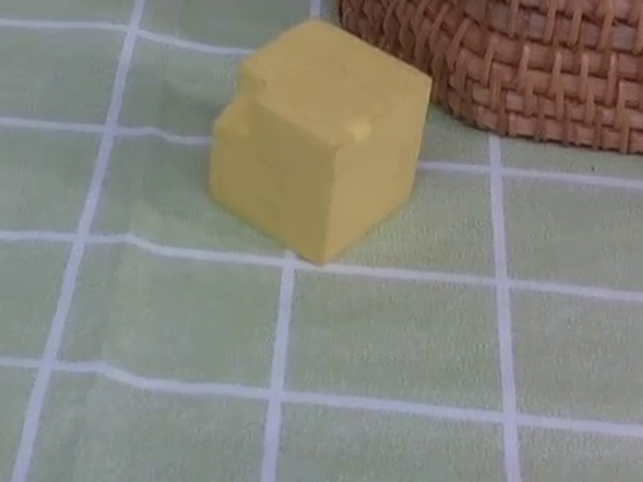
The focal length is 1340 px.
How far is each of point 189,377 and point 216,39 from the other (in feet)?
0.40

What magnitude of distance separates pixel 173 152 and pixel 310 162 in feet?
0.18

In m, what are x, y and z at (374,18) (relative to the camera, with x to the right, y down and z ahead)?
(0.014, -0.058, 0.356)

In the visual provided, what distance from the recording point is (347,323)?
11.47 inches

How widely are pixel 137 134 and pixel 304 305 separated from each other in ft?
0.23

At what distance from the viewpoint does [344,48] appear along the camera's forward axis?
0.989ft

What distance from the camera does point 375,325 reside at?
292 millimetres

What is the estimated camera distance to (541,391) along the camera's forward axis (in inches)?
11.15

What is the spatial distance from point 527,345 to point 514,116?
70 mm

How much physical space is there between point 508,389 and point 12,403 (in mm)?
102

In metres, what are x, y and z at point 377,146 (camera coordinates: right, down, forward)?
(0.012, -0.020, 0.293)

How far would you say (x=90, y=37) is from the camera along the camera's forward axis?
0.36 m

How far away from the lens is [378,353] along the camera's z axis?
286mm

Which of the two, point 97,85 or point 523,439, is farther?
point 97,85

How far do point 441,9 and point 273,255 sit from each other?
76 millimetres

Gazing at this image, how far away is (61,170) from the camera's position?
0.32 meters

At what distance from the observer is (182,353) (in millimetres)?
280

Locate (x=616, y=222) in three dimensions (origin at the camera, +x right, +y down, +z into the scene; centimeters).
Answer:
(7.0, -0.4, 32.5)

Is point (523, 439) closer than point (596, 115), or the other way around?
point (523, 439)

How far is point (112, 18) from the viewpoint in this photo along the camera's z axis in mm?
367

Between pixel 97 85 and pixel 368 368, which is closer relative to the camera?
pixel 368 368
